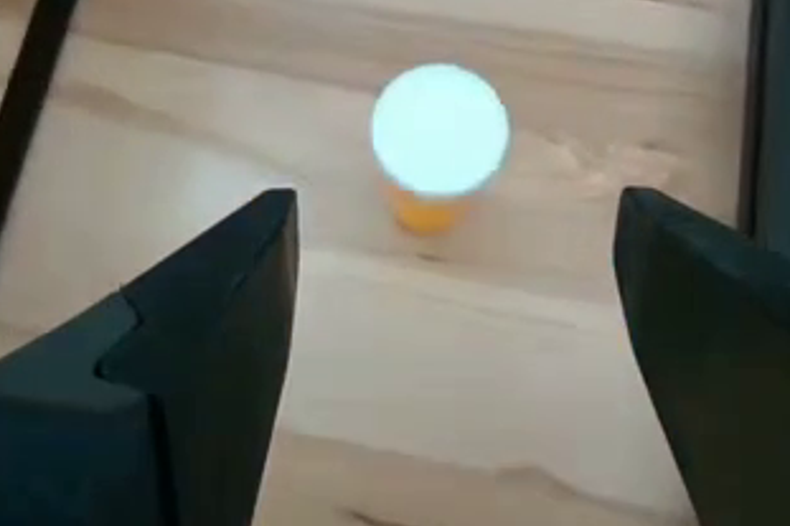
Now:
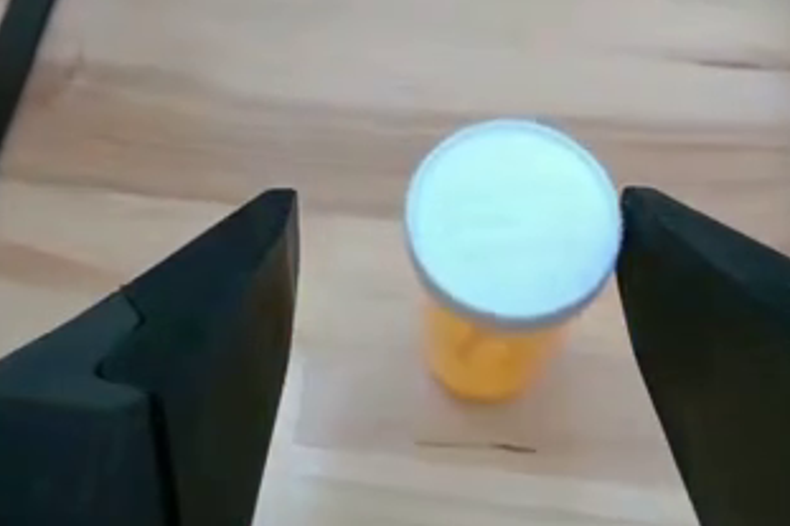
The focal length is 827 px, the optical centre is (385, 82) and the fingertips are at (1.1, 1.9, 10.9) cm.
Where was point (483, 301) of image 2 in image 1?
[418, 183]
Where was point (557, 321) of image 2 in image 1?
[470, 192]
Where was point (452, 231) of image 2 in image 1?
[401, 136]
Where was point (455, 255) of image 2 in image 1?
[405, 153]
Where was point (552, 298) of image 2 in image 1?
[467, 180]
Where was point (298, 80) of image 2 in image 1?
out of view
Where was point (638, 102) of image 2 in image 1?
[569, 20]
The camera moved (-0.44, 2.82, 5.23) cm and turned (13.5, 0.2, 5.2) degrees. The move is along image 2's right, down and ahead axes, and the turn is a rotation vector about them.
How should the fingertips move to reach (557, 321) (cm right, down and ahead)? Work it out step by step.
Same point in image 1: (470, 192)
Lens distortion: small
Corrected for the turn = (470, 192) rotated by (-13.5, -0.2, -5.2) degrees = (492, 392)
Parallax in y = 392 - 321 = 71 px
Pixels from centre = 392 - 82 = 310 px
Depth = (focal length * move down - pixels from centre * move ahead) / parallax = (827 * 2.82 - 310 * 5.23) / 71 = (2332.14 - 1621.3) / 71 = 710.84 / 71 = 10.0 cm
Right of the camera = (x - centre x) * depth / focal length = (557 - 385) * 10.0 / 827 = 2.1 cm
Down from the camera = (y - centre y) * depth / focal length = (321 - 82) * 10.0 / 827 = 2.9 cm
Offset = (right, down, depth) - fingertips = (2.1, 2.9, 10.0) - (1.1, 1.9, 10.9) = (1.0, 1.0, -0.9) cm
Between the fingers? yes
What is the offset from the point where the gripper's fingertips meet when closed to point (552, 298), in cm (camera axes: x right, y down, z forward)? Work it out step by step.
Same point in image 1: (467, 180)
Lens distortion: small
Corrected for the turn = (467, 180) rotated by (-13.5, -0.2, -5.2) degrees = (487, 378)
Parallax in y = 378 - 298 = 80 px
Pixels from centre = 378 - 82 = 296 px
Depth = (focal length * move down - pixels from centre * move ahead) / parallax = (827 * 2.82 - 296 * 5.23) / 80 = (2332.14 - 1548.08) / 80 = 784.06 / 80 = 9.8 cm
Right of the camera = (x - centre x) * depth / focal length = (552 - 385) * 9.8 / 827 = 2.0 cm
Down from the camera = (y - centre y) * depth / focal length = (298 - 82) * 9.8 / 827 = 2.6 cm
Offset = (right, down, depth) - fingertips = (2.0, 2.6, 9.8) - (1.1, 1.9, 10.9) = (0.9, 0.7, -1.1) cm
Between the fingers? yes
